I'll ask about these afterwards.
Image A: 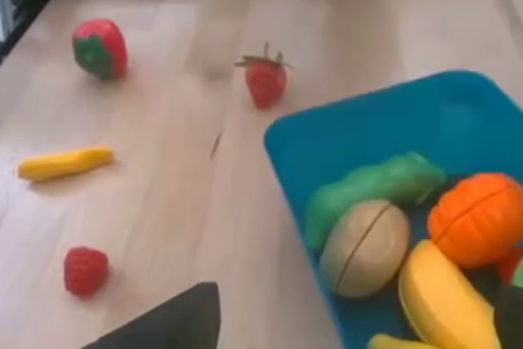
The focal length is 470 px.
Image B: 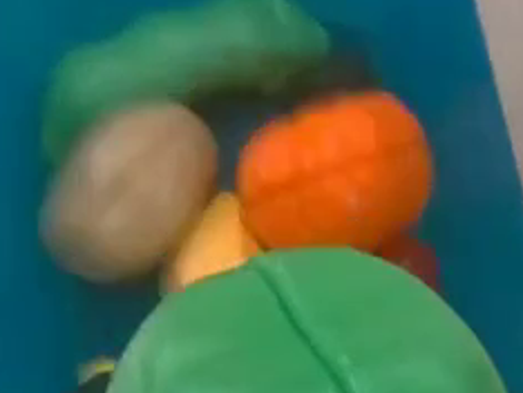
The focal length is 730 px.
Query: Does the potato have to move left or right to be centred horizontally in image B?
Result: Right
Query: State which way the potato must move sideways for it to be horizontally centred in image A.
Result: Left
